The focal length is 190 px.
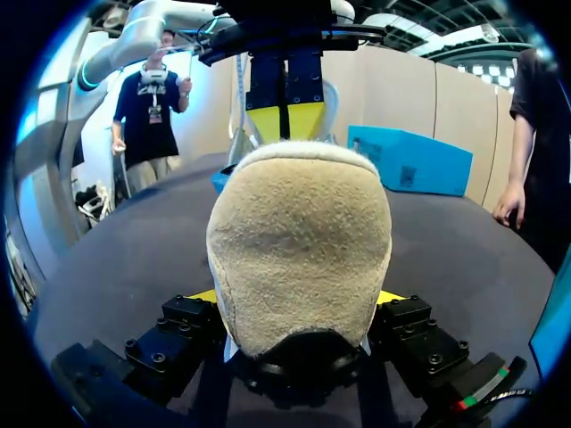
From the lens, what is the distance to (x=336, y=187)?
0.05m

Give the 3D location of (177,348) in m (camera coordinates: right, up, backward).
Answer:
(-0.042, -0.045, -0.043)

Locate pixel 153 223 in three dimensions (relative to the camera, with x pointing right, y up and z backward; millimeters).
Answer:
(-232, -6, -235)

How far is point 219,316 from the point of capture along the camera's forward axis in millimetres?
78

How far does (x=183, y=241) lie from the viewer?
20.2 centimetres

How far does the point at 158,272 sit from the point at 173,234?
77mm

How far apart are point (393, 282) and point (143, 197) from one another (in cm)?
50.6

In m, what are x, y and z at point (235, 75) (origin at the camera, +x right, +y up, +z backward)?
(-0.657, 1.500, -1.449)

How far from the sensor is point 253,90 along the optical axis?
0.09 meters

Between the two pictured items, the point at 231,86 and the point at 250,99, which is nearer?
the point at 250,99

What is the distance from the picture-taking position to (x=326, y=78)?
1.33m

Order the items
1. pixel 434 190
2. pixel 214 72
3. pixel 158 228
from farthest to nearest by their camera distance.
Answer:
pixel 214 72 → pixel 434 190 → pixel 158 228

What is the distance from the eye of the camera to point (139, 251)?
172 millimetres

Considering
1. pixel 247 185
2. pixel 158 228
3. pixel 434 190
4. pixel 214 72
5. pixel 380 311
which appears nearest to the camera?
pixel 247 185

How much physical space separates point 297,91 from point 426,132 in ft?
6.84

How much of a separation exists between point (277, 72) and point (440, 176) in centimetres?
47.3

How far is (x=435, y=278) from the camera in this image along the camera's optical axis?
0.503ft

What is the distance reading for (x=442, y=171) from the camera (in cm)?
36.7

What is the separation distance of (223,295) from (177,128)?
2249mm

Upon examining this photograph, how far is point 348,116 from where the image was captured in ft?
5.12

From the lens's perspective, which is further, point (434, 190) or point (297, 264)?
point (434, 190)

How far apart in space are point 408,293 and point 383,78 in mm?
2026

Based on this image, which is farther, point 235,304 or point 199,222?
point 199,222
